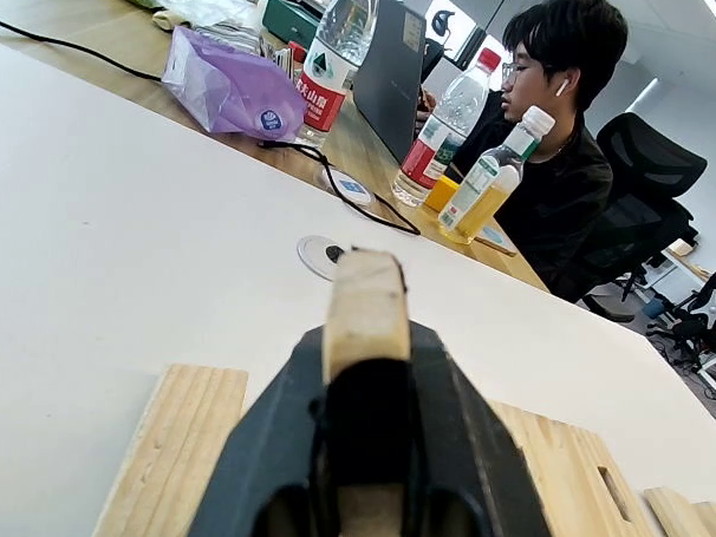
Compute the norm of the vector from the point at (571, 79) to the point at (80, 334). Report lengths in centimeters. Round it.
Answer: 97 centimeters.
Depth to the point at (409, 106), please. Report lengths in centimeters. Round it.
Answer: 66 centimeters.
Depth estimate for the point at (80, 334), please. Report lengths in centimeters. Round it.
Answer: 17 centimeters.
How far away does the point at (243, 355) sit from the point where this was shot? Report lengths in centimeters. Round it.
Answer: 20 centimeters.
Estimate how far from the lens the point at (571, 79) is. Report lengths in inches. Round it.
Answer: 32 inches.
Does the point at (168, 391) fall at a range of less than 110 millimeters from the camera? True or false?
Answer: False.
